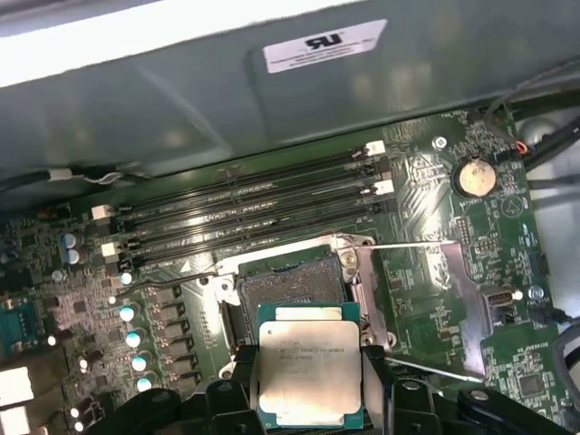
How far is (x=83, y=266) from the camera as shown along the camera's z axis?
20.5 cm

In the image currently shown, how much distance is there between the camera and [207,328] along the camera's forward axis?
20.5 centimetres

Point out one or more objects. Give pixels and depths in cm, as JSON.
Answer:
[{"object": "cpu", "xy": [310, 391], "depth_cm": 15.1}, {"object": "locking levers", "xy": [410, 246], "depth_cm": 20.2}]

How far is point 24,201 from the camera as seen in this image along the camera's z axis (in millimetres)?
185

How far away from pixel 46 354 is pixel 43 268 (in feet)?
0.16

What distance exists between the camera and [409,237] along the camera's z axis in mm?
202

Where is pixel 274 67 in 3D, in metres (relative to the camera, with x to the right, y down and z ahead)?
(-0.004, -0.042, 0.098)

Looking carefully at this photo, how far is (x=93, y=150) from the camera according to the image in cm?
14.1

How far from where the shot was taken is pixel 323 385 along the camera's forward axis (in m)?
0.15

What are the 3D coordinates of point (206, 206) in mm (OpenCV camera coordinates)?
(-46, -9, 202)

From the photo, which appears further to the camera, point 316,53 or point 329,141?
point 329,141

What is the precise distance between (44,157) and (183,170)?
0.251 feet

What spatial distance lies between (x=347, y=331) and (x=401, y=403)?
55mm

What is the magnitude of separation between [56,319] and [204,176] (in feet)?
0.39

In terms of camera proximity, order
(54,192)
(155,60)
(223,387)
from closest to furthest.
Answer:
(155,60)
(223,387)
(54,192)

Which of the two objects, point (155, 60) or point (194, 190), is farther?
point (194, 190)

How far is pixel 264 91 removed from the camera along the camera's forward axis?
0.11m

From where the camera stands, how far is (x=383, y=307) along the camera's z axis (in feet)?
0.67
